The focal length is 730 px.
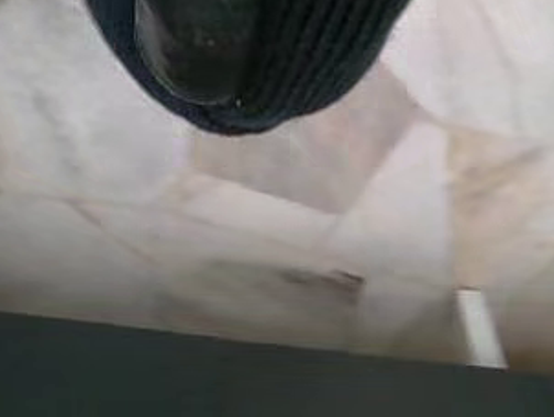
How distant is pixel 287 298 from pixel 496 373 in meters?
0.334

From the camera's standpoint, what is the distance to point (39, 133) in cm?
89.4

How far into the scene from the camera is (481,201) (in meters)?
0.974

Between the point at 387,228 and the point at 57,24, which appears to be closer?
the point at 57,24

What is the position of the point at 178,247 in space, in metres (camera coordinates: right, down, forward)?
(-0.136, 0.052, 1.021)

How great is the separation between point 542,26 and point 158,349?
55.0 centimetres

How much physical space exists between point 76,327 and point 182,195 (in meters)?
0.237

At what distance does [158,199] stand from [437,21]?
0.415m

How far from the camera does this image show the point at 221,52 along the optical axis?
0.073m

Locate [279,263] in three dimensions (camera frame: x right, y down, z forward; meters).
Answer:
(0.004, 0.075, 1.043)

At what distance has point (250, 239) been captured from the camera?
1012 millimetres

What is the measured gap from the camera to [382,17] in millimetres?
77

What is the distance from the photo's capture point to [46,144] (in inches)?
35.69

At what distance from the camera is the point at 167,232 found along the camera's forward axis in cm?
100.3

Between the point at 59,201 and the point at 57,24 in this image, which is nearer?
the point at 57,24

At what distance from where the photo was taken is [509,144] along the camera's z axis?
3.010 ft

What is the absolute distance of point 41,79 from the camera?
0.848m

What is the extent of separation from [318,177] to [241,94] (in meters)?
0.865

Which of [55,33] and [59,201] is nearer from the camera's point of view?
[55,33]

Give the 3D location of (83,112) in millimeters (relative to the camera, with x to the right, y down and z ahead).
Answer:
(-235, -117, 876)

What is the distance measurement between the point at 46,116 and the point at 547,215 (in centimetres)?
66.0
